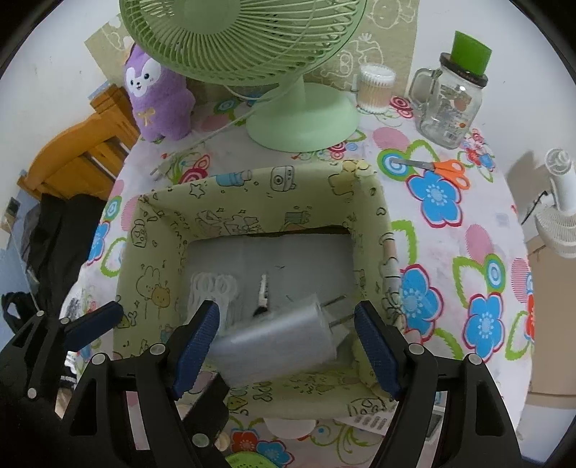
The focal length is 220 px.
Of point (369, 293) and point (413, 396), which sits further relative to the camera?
point (369, 293)

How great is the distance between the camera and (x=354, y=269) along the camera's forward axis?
18.9cm

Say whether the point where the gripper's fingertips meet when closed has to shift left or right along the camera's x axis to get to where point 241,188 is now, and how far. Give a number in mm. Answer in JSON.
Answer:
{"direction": "left", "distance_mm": 35}

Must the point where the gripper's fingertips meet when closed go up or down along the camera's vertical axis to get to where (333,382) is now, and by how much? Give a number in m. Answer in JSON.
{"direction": "down", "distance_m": 0.057}

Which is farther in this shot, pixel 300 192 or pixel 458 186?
pixel 458 186

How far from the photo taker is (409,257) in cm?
21.0

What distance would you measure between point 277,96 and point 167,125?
196 millimetres

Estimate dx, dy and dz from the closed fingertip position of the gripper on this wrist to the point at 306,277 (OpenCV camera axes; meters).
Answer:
(0.019, -0.007, 0.083)

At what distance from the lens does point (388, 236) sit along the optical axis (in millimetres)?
121

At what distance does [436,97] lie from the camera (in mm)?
197

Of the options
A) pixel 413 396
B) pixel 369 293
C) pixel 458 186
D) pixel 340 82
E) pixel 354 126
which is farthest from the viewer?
pixel 340 82

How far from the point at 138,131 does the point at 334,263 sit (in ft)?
1.653

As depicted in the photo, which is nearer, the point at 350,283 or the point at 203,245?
the point at 350,283

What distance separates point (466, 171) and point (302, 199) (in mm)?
278

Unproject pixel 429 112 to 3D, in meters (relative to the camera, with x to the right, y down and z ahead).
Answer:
(0.207, -0.193, 0.227)

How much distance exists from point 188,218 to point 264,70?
153 mm

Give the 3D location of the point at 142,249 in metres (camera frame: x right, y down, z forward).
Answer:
(-0.122, 0.002, 0.160)

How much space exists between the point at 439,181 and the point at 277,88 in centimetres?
29.8

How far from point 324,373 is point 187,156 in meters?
0.348

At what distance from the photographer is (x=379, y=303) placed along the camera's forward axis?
122mm

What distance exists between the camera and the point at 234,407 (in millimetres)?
98

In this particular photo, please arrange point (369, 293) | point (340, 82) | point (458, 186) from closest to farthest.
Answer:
point (369, 293), point (458, 186), point (340, 82)

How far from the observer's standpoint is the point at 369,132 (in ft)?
0.915

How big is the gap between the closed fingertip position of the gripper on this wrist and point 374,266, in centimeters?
6.1

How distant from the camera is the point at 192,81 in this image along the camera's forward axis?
31.3 cm

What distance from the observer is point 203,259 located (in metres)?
0.230

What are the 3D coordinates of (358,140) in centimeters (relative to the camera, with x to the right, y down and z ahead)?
(10.2, -15.0, 27.5)
